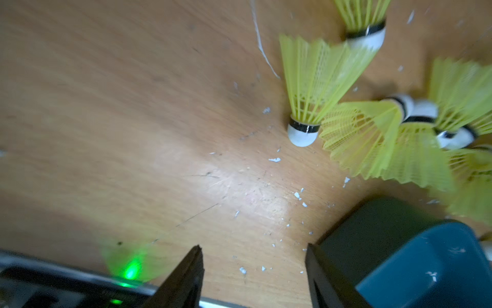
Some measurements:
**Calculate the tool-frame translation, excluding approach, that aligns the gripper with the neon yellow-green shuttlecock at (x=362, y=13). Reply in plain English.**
It's 8.5 cm right and 11.8 cm up.

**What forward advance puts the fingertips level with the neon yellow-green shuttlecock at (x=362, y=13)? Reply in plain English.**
Approximately 9.8 cm.

